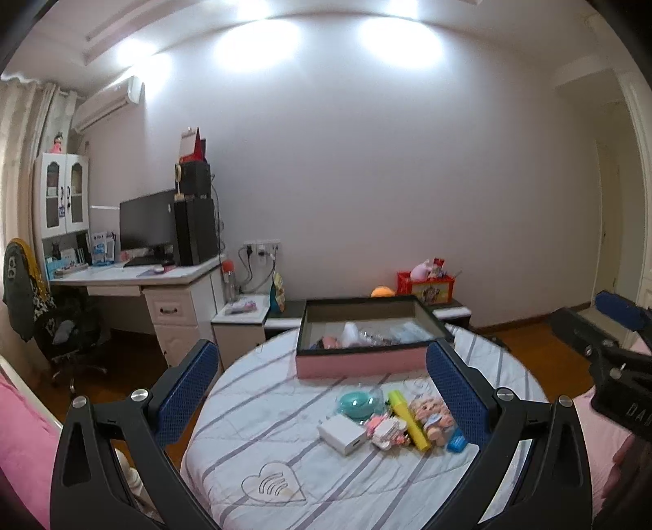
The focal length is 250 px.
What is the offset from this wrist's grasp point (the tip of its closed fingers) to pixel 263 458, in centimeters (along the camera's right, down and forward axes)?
(-6.7, 19.1, 9.9)

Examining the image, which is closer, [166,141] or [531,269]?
[166,141]

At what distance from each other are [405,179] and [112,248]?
2232 millimetres

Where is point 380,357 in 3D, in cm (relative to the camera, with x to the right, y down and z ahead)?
(10.0, 14.7, 38.7)

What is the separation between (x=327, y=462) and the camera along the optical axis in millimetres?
225

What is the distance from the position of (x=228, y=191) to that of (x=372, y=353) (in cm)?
141.2

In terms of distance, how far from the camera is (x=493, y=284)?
5.234ft

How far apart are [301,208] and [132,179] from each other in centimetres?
135.2

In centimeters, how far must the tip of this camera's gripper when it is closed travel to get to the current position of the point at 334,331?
43.6

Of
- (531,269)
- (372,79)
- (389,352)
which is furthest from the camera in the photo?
(531,269)

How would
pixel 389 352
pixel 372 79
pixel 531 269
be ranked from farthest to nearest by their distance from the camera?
1. pixel 531 269
2. pixel 372 79
3. pixel 389 352

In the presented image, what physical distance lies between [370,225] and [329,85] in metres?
0.976

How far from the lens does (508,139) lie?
134.6 cm

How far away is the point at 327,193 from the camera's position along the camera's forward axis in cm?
147.1

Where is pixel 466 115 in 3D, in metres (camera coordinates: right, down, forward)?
(1.055, -1.097, 1.327)

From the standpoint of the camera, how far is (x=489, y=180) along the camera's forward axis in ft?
4.689

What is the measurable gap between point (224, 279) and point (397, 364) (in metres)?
1.271

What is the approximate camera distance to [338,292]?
160.3 cm

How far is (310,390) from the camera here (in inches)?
14.32

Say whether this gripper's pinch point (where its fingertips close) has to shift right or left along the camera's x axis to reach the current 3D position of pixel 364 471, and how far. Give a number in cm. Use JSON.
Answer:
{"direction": "right", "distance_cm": 5.1}

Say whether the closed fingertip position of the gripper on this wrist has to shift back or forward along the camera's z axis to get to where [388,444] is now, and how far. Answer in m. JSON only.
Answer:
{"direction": "forward", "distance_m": 0.099}

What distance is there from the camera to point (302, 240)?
1.534 metres

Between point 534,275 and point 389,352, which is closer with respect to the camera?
point 389,352

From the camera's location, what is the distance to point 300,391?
0.360m

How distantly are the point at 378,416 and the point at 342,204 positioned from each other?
1338 millimetres

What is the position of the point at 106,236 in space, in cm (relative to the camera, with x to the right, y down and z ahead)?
(-176.5, -26.3, 150.8)
